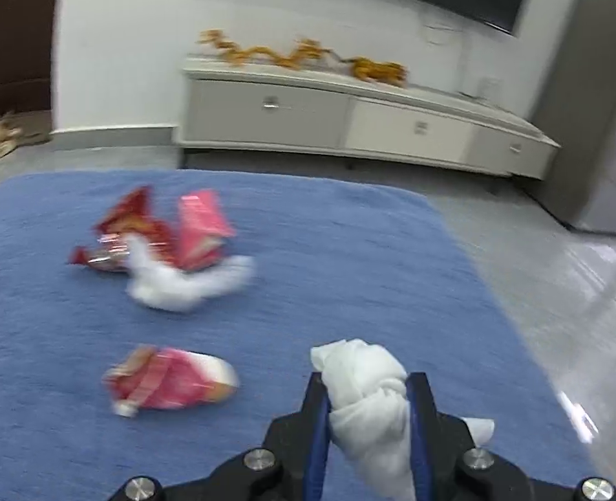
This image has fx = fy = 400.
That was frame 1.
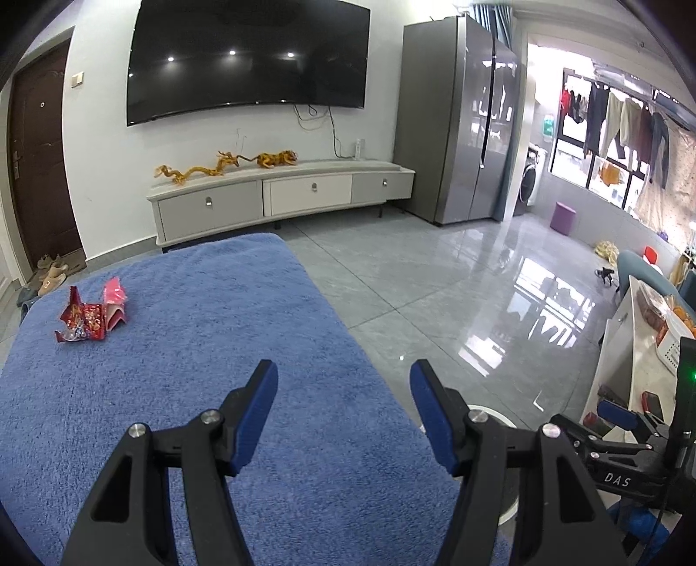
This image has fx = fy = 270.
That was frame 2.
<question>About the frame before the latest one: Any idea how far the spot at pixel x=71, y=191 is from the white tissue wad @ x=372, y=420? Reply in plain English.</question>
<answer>From the spot at pixel x=71, y=191 to the white tissue wad @ x=372, y=420 it is 447mm.</answer>
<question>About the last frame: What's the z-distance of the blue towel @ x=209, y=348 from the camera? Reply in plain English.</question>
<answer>From the lens, the blue towel @ x=209, y=348 is about 258mm away.</answer>
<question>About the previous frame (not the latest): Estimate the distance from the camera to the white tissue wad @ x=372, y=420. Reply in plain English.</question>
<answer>From the look of it, the white tissue wad @ x=372, y=420 is 102mm from the camera.</answer>
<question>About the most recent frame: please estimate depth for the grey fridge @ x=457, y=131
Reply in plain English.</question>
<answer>Measured from the camera, the grey fridge @ x=457, y=131 is 1485mm away.</answer>
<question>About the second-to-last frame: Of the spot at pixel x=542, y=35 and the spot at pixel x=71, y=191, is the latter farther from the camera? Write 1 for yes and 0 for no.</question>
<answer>0</answer>
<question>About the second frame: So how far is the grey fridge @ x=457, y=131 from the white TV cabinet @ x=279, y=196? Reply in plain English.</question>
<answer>The real-world distance between the grey fridge @ x=457, y=131 and the white TV cabinet @ x=279, y=196 is approximately 1296mm.</answer>
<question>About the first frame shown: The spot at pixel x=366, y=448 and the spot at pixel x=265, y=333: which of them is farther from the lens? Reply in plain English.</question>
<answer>Of the spot at pixel x=366, y=448 and the spot at pixel x=265, y=333, the more remote from the camera is the spot at pixel x=265, y=333.</answer>
